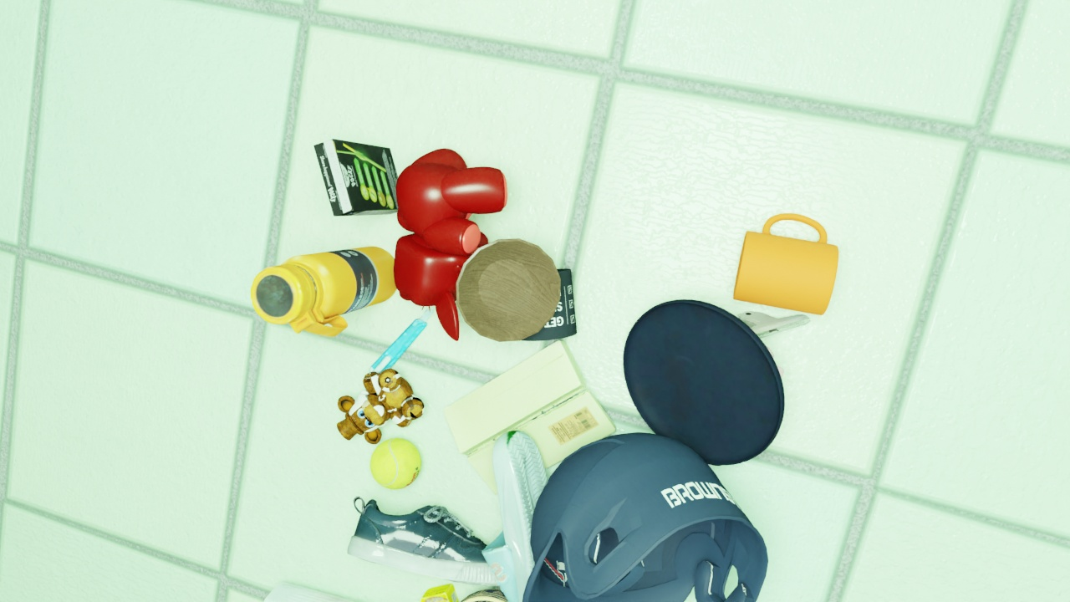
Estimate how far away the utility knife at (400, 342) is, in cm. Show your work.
Edges: (431, 309), (374, 372)
Actual span across the line of sight: about 11.0 cm
Span in the image = sqrt((431 - 374)^2 + (372 - 309)^2) = 85 px
Focal length: about 770 px
Depth = focal length * actual span / span in the image = 770 * 11.0 / 85 = 99.6 cm
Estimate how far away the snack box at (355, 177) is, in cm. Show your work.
Edges: (322, 177), (397, 177)
Actual span across the line of sight: about 8.9 cm
Span in the image = 397 - 322 = 75 px
Depth = focal length * actual span / span in the image = 770 * 8.9 / 75 = 91.4 cm
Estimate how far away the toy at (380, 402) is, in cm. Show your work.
Edges: (339, 432), (409, 384)
Actual span across the line of sight: about 11.0 cm
Span in the image = sqrt((409 - 339)^2 + (432 - 384)^2) = 85 px
Depth = focal length * actual span / span in the image = 770 * 11.0 / 85 = 99.6 cm
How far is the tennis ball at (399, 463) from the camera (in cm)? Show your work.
Edges: (369, 463), (421, 463)
Actual span across the line of sight: about 6.7 cm
Span in the image = 421 - 369 = 52 px
Depth = focal length * actual span / span in the image = 770 * 6.7 / 52 = 99.2 cm
